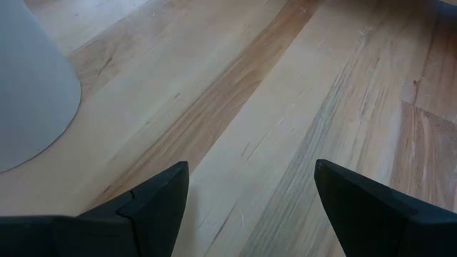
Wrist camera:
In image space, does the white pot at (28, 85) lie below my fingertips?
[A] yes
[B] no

[B] no

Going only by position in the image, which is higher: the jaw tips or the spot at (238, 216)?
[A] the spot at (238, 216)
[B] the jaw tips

[B] the jaw tips

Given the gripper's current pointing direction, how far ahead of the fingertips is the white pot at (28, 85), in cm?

1.1 cm.

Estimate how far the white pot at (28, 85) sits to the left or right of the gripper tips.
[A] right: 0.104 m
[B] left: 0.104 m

[B] left: 0.104 m

